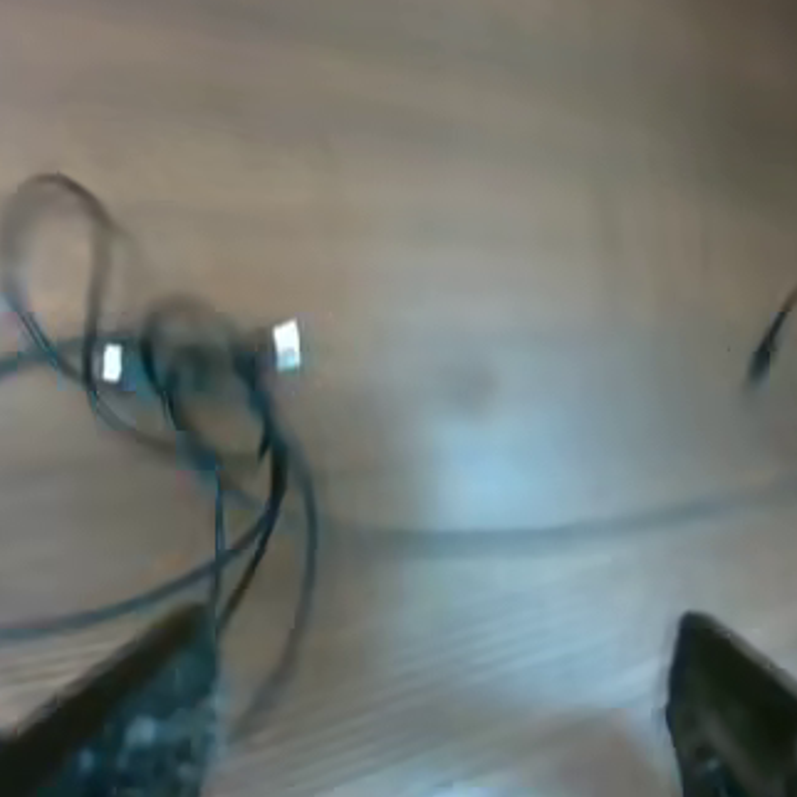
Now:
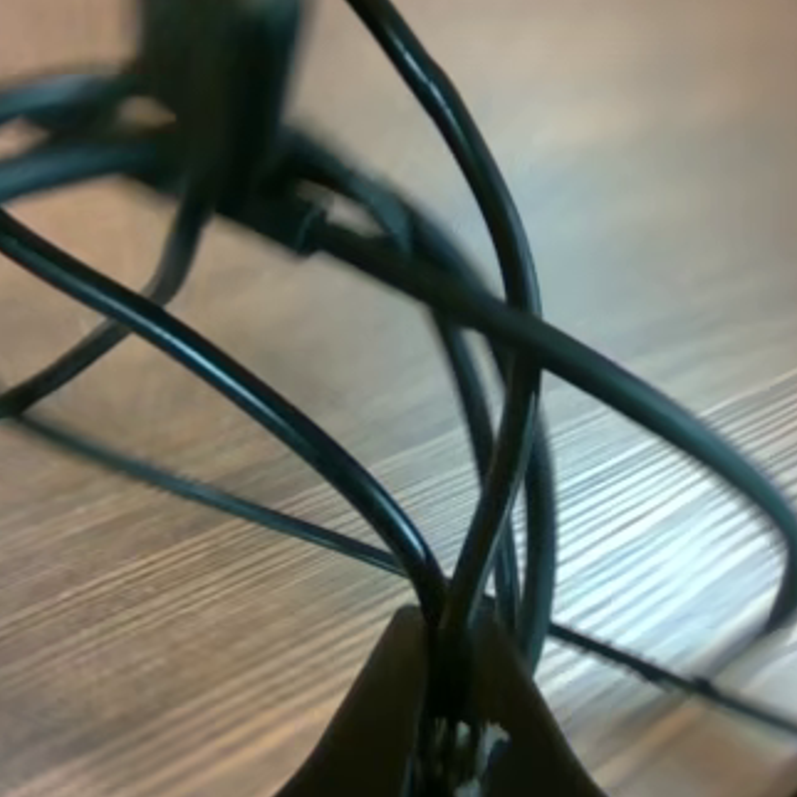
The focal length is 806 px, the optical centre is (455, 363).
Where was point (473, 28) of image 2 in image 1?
[517, 246]
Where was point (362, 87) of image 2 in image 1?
[459, 265]
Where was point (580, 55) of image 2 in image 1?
[573, 269]
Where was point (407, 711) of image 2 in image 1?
on the gripper
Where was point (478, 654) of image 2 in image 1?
on the gripper
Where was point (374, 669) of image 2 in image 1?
on the gripper
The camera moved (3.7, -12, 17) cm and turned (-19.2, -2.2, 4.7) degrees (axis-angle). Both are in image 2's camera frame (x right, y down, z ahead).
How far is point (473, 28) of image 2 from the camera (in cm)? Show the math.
In image 1: (517, 246)
Lens distortion: small
Without the rotation = (517, 246) rotated by (19.2, 2.2, -4.7) degrees = (535, -64)
Shift in y = -64 − 28 = -92 px
Pixels from centre = -64 − 363 = -427 px
Depth = (focal length × move down − pixels from centre × move ahead) / shift = (806 × (-12) − (-427) × 17) / (-92) = (-9672 − (-7259)) / (-92) = -2413 / (-92) = 26.2 cm
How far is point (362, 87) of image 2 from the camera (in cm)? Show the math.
In image 1: (459, 265)
Lens distortion: small
Without the rotation = (459, 265) rotated by (19.2, 2.2, -4.7) degrees = (471, -34)
Shift in y = -34 − 87 = -121 px
Pixels from centre = -34 − 363 = -397 px
Depth = (focal length × move down − pixels from centre × move ahead) / shift = (806 × (-12) − (-397) × 17) / (-121) = (-9672 − (-6749)) / (-121) = -2923 / (-121) = 24.2 cm
